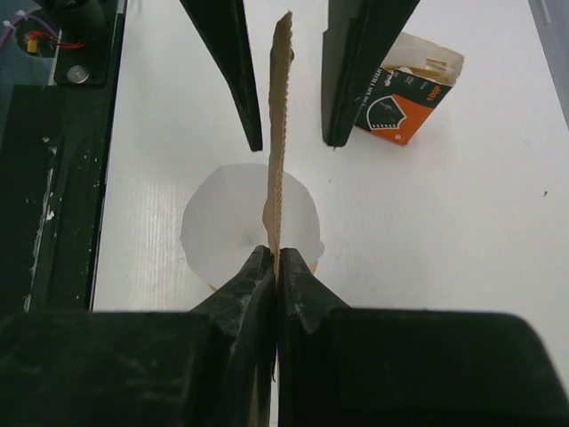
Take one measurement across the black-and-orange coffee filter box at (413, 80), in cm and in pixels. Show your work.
Real span ≈ 13.4 cm
Edge pixels: (385, 138), (432, 43)
Apparent span = √((432 − 385)² + (138 − 43)²) = 106 px
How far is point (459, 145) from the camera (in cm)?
52.2
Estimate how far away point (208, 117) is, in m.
0.500
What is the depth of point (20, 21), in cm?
51.7
